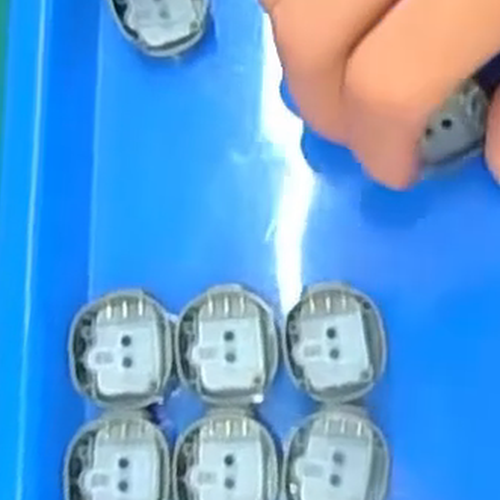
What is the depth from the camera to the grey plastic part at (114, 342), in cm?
24.4
